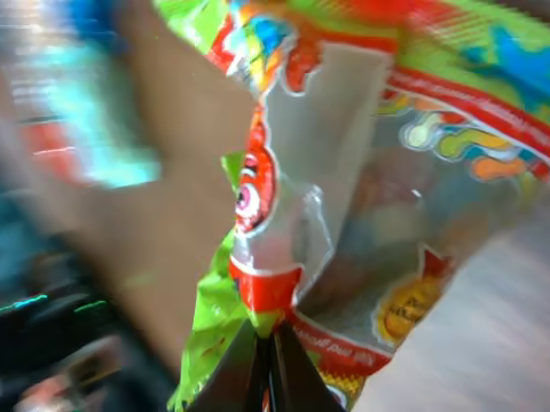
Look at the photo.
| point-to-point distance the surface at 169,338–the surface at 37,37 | 31.3 centimeters |
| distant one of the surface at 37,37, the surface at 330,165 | the surface at 37,37 |
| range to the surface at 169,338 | 40.8 centimeters |
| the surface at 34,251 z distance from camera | 52.4 centimeters |
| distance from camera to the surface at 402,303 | 10.9 centimeters |
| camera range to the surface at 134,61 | 26.7 centimeters |
